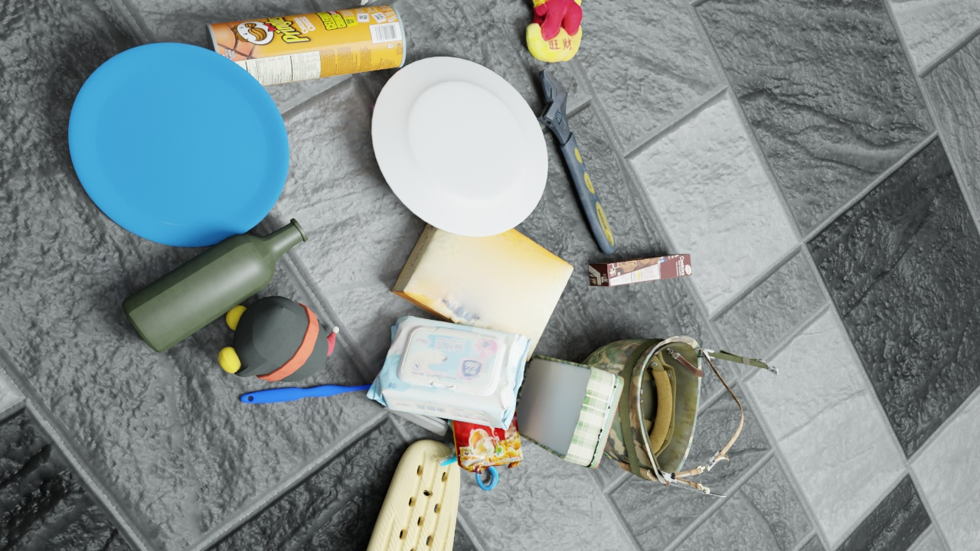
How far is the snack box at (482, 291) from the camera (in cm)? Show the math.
Edge pixels: (416, 243), (553, 311)
Real size across the view ≈ 19.9 cm
Apparent size = √((553 - 416)² + (311 - 243)²) = 153 px
Focal length ≈ 700 px
Distance from the camera = focal length · real size / apparent size = 700 · 19.9 / 153 = 91.0 cm
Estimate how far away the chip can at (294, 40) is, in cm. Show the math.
Edge pixels: (213, 49), (404, 29)
Real size across the view ≈ 22.6 cm
Apparent size = √((404 - 213)² + (49 - 29)²) = 192 px
Distance from the camera = focal length · real size / apparent size = 700 · 22.6 / 192 = 82.4 cm
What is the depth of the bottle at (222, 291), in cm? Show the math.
Edge pixels: (135, 331), (300, 227)
Real size across the view ≈ 22.0 cm
Apparent size = √((300 - 135)² + (331 - 227)²) = 195 px
Distance from the camera = focal length · real size / apparent size = 700 · 22.0 / 195 = 79.0 cm
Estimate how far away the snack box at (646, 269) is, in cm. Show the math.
Edge pixels: (588, 276), (691, 265)
Real size across the view ≈ 15.0 cm
Apparent size = √((691 - 588)² + (276 - 265)²) = 104 px
Distance from the camera = focal length · real size / apparent size = 700 · 15.0 / 104 = 101.0 cm
